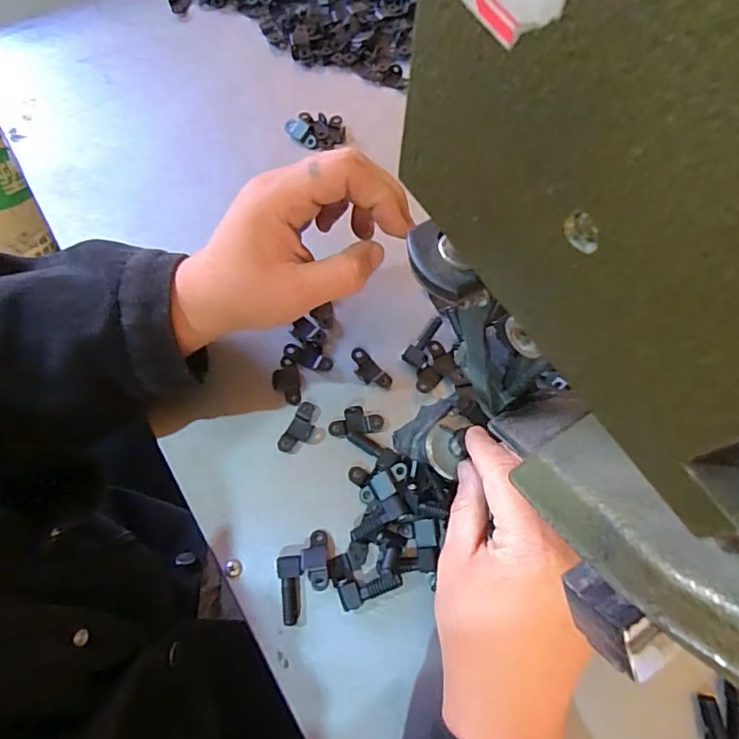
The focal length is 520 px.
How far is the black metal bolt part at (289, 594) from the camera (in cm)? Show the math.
Opposite edges: (288, 555), (295, 624)
Actual size ≈ 4.0 cm
Size in pixels = √((295 - 288)² + (624 - 555)²) = 69 px
Distance = focal length × actual size / size in pixels = 520 × 4.0 / 69 = 30.1 cm
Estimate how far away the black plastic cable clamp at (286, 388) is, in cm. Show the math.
Opposite edges: (292, 366), (292, 405)
Actual size ≈ 2.6 cm
Size in pixels = 405 - 366 = 39 px
Distance = focal length × actual size / size in pixels = 520 × 2.6 / 39 = 34.7 cm
